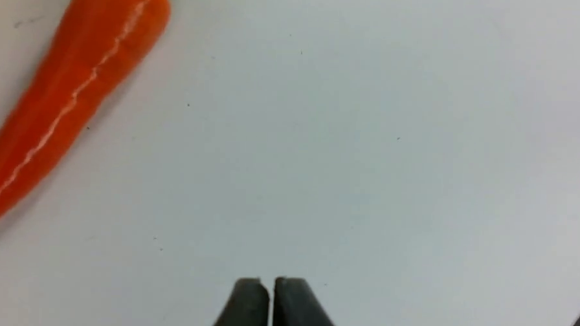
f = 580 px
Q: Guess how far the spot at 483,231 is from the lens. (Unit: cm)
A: 33.2 cm
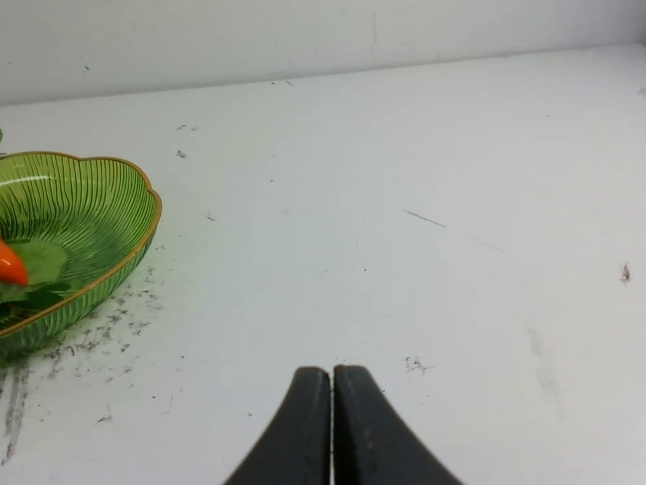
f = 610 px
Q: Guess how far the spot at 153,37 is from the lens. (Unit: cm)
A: 71.0 cm
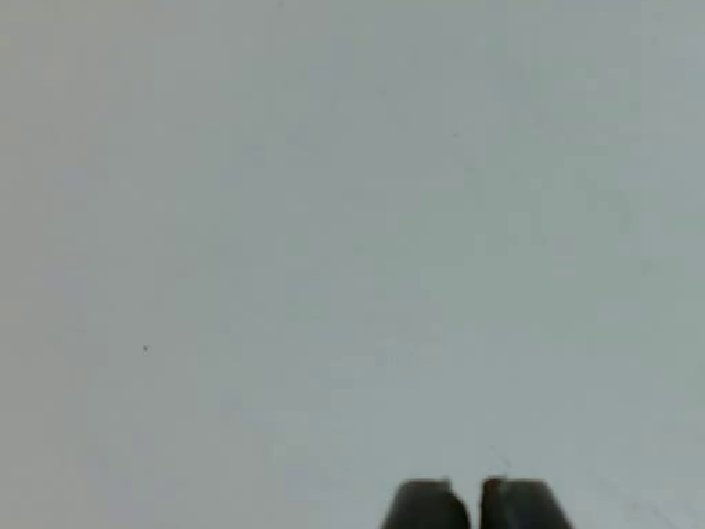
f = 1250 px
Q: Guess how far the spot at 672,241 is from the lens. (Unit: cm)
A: 26.1 cm
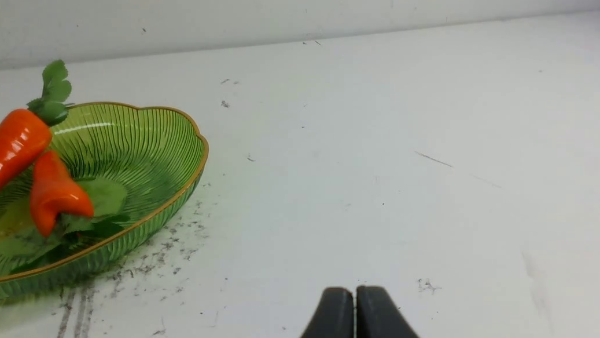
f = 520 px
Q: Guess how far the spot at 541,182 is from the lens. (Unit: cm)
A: 39.7 cm
